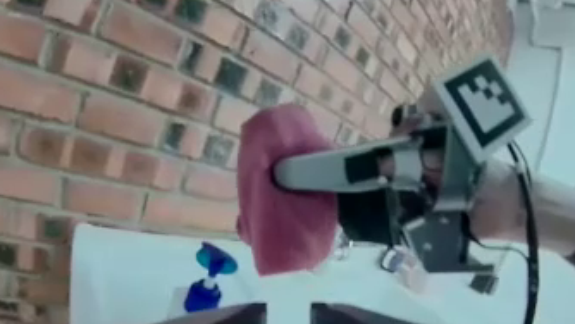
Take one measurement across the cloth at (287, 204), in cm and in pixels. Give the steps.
Physical size ~ 13.3 cm
Edges: (283, 106), (290, 271)
Apparent size = sqrt((290 - 283)**2 + (271 - 106)**2) = 165 px
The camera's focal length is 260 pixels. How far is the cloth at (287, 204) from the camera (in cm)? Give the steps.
Distance = focal length * physical size / apparent size = 260 * 13.3 / 165 = 21.0 cm
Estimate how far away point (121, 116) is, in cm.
32.4
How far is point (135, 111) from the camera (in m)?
0.33
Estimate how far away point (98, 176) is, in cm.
33.2
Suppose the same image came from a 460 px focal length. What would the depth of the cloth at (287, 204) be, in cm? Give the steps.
Distance = focal length * physical size / apparent size = 460 * 13.3 / 165 = 37.1 cm
